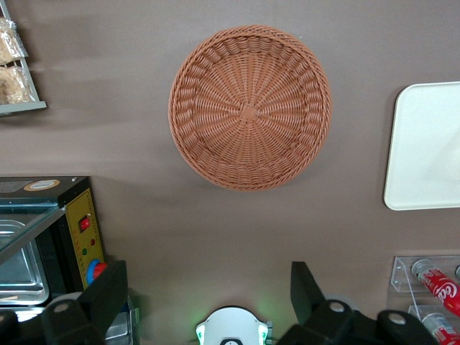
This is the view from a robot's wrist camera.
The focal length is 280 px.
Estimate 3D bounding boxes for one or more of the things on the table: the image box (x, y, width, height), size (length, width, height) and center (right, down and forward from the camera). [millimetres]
1. brown wicker basket: [169, 25, 162, 165], [284, 281, 60], [36, -111, 529] mm

